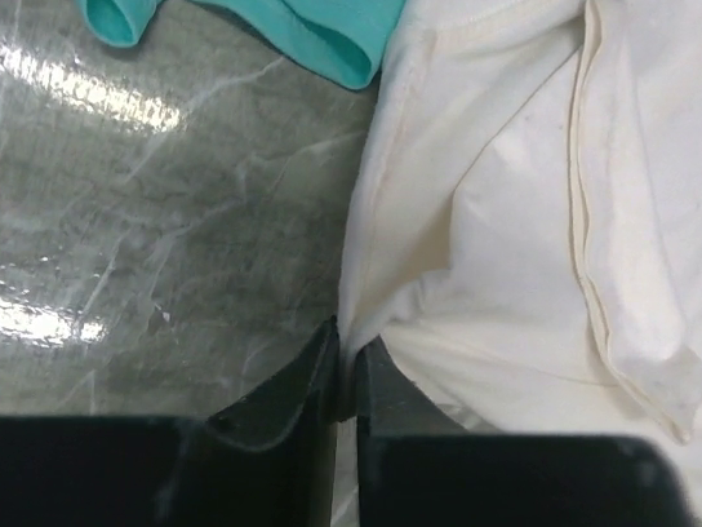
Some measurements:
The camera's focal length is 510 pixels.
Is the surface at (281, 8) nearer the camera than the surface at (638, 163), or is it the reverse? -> surface at (281, 8)
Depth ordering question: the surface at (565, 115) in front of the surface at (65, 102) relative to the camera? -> no
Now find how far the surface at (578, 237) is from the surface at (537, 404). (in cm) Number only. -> 7.6
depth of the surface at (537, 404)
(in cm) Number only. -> 22.0
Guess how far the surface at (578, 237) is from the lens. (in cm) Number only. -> 20.8
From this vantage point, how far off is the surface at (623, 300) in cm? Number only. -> 22.2
